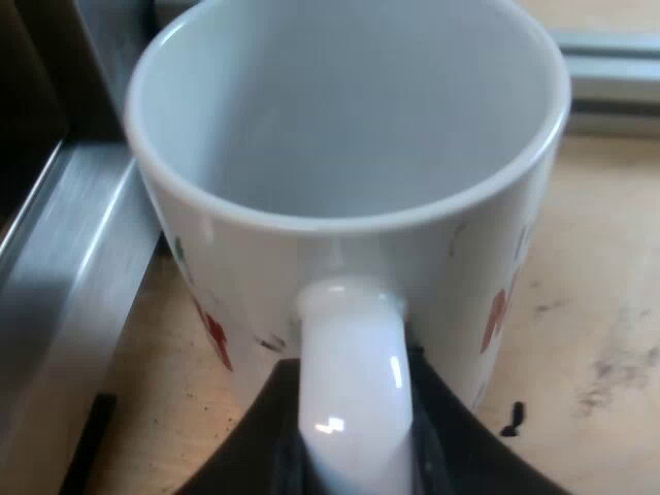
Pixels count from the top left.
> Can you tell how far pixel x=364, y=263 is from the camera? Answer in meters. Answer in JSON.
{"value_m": 0.102}
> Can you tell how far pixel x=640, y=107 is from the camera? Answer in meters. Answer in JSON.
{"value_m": 0.262}
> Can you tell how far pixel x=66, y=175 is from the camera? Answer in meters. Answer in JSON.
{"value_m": 0.212}
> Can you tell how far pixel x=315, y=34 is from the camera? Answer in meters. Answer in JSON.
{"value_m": 0.153}
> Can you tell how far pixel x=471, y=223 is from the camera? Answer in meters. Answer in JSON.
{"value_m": 0.107}
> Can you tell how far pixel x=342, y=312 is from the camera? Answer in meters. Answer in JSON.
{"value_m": 0.099}
